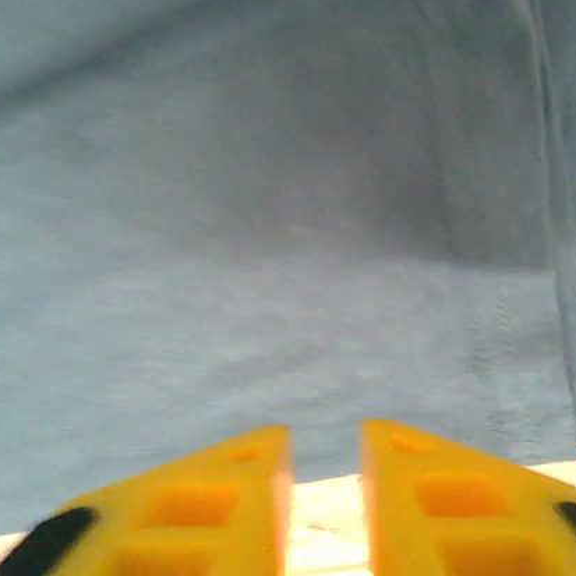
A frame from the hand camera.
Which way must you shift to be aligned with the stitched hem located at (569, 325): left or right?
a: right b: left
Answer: a
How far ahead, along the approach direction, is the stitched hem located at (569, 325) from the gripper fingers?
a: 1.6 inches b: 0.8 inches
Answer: a
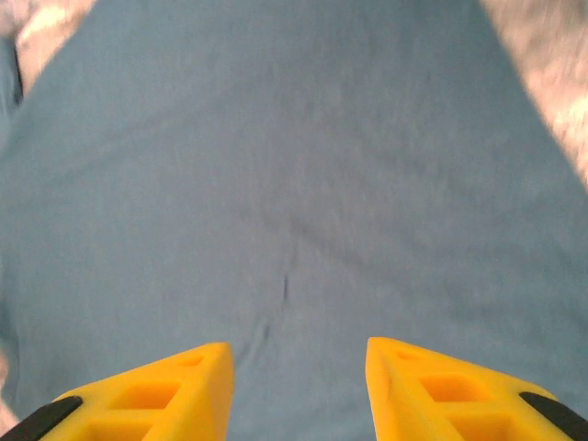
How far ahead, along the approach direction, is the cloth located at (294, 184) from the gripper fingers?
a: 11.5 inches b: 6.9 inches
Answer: b
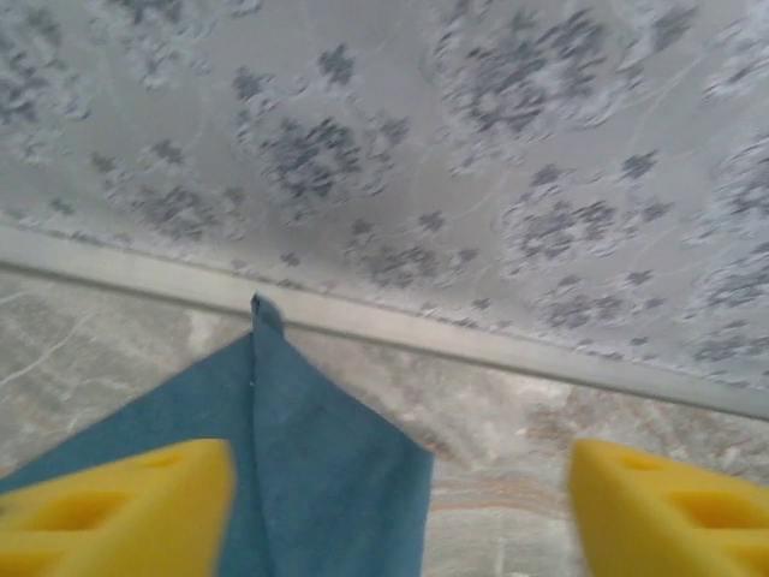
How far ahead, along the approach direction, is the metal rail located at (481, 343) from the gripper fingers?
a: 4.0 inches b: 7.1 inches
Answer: b
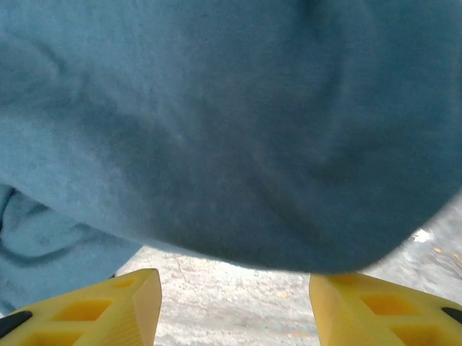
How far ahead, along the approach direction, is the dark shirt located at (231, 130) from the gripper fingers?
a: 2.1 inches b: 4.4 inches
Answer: a
